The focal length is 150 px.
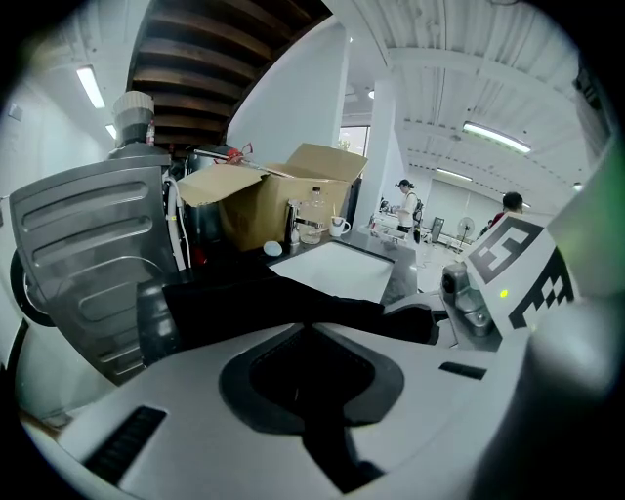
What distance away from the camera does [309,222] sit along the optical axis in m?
0.48

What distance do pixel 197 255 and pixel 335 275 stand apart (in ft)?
2.60

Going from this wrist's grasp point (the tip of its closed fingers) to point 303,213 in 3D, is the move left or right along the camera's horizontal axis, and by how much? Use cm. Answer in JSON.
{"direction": "left", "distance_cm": 3.8}

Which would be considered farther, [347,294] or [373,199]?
[373,199]

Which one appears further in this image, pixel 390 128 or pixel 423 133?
pixel 423 133

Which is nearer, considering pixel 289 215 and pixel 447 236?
pixel 289 215

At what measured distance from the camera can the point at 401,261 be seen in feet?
1.81

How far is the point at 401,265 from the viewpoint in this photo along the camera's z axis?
515 mm

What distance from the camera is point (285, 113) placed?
1091mm

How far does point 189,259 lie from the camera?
46.7 centimetres

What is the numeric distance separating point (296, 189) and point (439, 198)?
561.5 centimetres

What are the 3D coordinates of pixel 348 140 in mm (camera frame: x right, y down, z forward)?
(1177, -3461, 3976)

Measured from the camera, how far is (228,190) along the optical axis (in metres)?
0.35

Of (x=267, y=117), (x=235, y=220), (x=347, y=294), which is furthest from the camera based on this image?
(x=267, y=117)

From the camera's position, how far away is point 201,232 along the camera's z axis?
115.5 cm

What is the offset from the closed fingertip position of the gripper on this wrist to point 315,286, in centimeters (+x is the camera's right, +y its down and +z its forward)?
(0.4, 4.1, 25.2)

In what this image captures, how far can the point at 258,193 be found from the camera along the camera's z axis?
496 mm

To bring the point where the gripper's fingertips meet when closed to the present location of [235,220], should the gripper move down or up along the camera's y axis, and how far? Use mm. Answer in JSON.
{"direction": "up", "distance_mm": 191}

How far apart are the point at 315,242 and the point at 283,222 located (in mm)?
163

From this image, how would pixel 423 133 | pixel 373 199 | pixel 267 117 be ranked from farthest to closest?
pixel 423 133, pixel 373 199, pixel 267 117

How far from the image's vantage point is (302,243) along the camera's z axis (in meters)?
0.60

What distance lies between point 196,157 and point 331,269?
1.49 m

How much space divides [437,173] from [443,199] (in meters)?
0.90

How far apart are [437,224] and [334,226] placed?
5.19 m

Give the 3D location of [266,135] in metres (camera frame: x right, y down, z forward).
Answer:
(-0.469, -1.197, 1.286)

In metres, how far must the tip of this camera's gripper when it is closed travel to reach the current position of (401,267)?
0.51

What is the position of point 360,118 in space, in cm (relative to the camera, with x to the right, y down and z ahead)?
(154.3, -405.0, 355.1)
